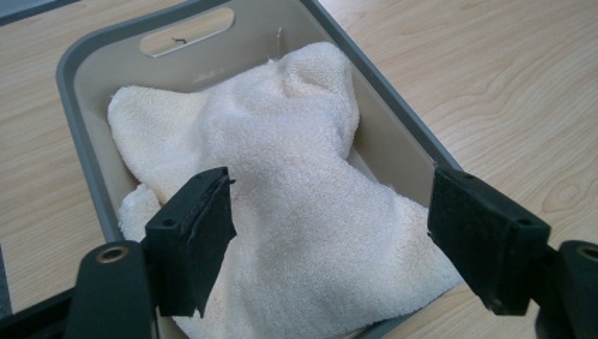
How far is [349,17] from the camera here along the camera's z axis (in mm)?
359

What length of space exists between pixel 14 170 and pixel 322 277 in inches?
12.00

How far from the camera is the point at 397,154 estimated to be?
0.738 feet

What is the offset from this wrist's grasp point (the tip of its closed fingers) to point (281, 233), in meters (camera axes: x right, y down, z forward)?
(-0.018, 0.023, 0.031)

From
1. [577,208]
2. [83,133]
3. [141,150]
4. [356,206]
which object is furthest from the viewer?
[577,208]

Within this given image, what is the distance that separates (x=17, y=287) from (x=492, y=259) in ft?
1.04

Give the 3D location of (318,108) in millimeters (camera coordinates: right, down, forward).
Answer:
(11, -36, 180)

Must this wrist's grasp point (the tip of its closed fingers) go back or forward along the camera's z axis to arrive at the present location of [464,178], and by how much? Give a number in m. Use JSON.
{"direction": "back", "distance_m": 0.025}

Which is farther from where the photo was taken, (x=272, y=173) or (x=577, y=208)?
(x=577, y=208)

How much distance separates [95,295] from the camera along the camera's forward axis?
0.178 feet

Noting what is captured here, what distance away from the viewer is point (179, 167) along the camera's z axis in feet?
0.67

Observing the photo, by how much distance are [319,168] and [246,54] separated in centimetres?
19.7

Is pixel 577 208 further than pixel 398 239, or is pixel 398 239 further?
pixel 577 208

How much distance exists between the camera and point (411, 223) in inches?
6.02

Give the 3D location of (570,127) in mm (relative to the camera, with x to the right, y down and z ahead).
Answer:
(267, -41, 299)

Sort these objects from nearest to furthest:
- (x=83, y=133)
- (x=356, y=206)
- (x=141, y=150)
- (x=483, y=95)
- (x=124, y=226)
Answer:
1. (x=356, y=206)
2. (x=124, y=226)
3. (x=83, y=133)
4. (x=141, y=150)
5. (x=483, y=95)

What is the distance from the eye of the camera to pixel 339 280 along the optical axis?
13.4cm

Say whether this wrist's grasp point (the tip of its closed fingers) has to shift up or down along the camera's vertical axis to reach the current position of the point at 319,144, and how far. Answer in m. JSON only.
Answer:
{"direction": "up", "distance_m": 0.020}

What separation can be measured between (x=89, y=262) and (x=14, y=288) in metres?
0.26

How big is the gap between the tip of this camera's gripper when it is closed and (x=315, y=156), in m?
0.04

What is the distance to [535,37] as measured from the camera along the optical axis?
13.74 inches

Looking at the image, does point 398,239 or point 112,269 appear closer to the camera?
point 112,269

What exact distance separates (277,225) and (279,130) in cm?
5.0

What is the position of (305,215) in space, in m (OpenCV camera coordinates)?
(0.003, 0.021, 0.141)

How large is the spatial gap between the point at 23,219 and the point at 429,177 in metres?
0.33

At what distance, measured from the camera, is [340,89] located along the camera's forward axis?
0.21m

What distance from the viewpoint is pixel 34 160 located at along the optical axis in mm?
278
